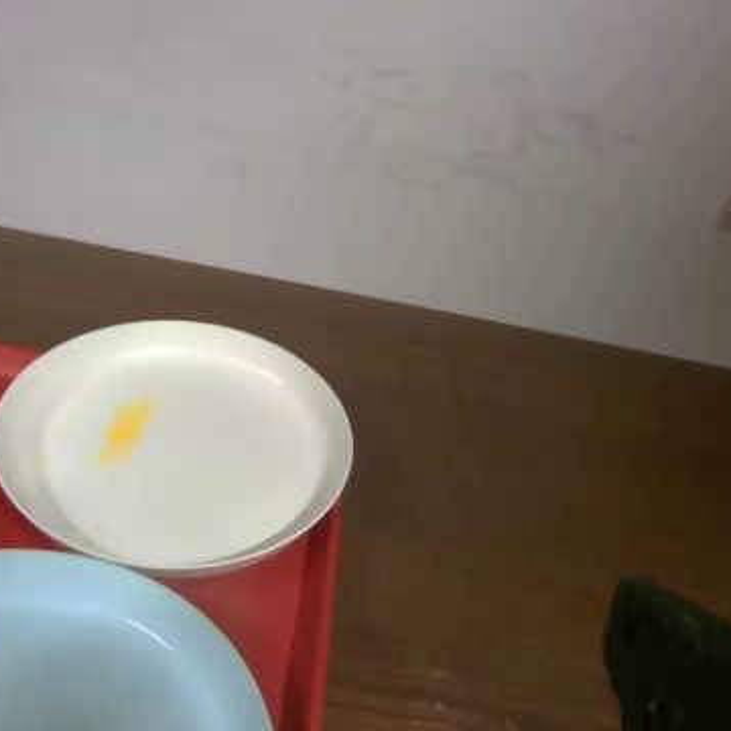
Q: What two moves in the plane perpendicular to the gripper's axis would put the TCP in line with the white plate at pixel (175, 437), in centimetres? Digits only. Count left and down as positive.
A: (+6.5, +12.0)
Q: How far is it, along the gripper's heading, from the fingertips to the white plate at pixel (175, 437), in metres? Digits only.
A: 0.246
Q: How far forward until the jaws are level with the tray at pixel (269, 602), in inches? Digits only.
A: 6.0
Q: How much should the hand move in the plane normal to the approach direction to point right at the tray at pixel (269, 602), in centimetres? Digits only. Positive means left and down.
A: (+1.0, +14.9)
